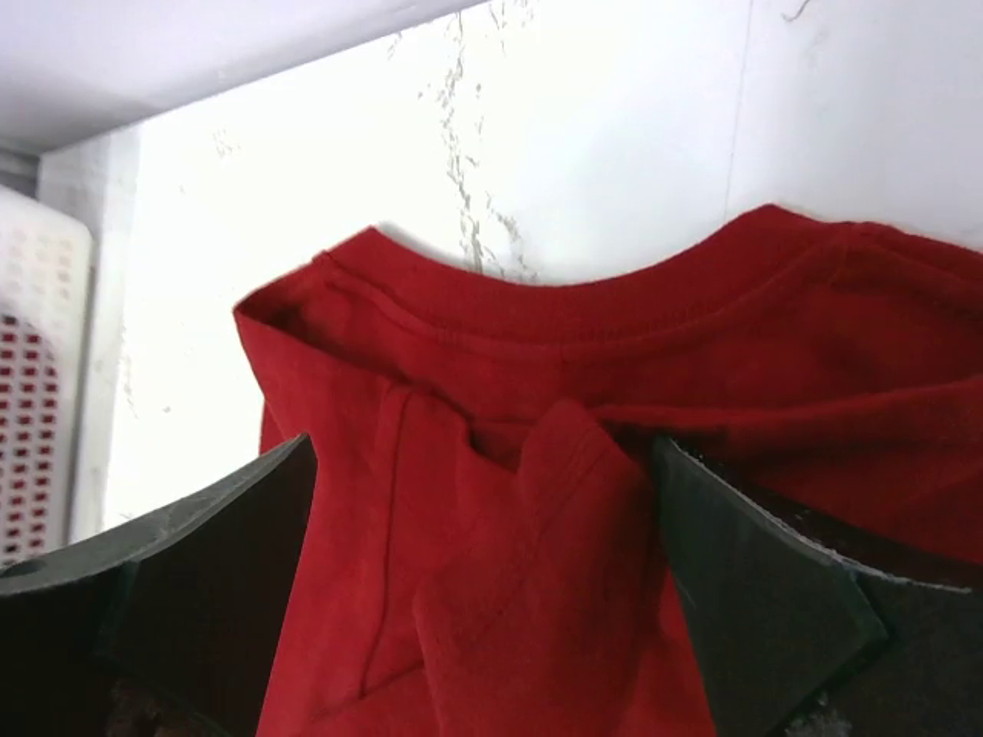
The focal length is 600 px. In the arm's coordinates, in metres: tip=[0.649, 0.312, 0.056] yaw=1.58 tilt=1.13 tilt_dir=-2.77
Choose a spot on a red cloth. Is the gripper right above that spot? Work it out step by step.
Red cloth: pixel (483, 590)
Going straight down, the gripper lands at: (510, 453)
Gap right in the image ≈ -0.006 m
Gap up in the image ≈ -0.034 m
Image right, in the arm's axes = (cos(yaw), sin(yaw)) = (cos(1.58), sin(1.58)) = (-0.009, 1.000)
Image up, in the arm's axes = (-sin(yaw), cos(yaw)) = (-1.000, -0.009)
Move = gap right * image right + gap up * image up = -0.006 * (-0.009, 1.000) + (-0.034) * (-1.000, -0.009) = (0.034, -0.006) m
New position = tip + move = (0.649, 0.312) + (0.034, -0.006) = (0.683, 0.306) m
Distance to move = sqrt(0.034^2 + (-0.006)^2) = 0.035 m
Lined up (within 0.02 m)? 0.035 >= 0.02, so no
